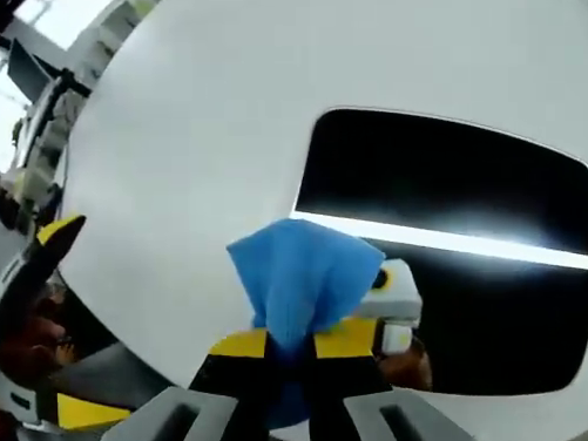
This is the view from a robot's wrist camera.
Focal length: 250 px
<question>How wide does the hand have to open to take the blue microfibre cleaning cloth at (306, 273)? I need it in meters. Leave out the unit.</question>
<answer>0.054</answer>
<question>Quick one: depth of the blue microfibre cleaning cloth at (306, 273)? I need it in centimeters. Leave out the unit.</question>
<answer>10.1</answer>
